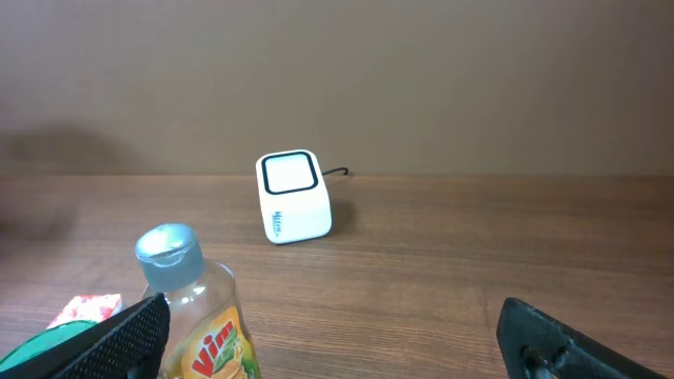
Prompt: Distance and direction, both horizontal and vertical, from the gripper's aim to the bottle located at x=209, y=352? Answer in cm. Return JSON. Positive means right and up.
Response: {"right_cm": -7.0, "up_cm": -9.1}

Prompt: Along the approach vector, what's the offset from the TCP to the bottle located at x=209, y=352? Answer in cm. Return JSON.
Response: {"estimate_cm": 6.3}

